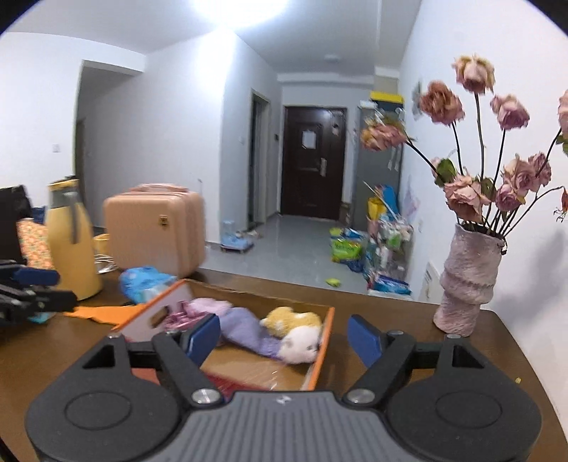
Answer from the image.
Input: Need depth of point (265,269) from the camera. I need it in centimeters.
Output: roughly 270.1 centimeters
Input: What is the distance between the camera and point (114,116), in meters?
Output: roughly 2.878 meters
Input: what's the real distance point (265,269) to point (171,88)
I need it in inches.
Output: roughly 99.6 inches
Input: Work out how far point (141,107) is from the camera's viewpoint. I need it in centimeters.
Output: roughly 274.1 centimeters
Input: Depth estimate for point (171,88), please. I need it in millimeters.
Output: roughly 2577 millimeters
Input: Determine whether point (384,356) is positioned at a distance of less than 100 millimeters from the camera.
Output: yep
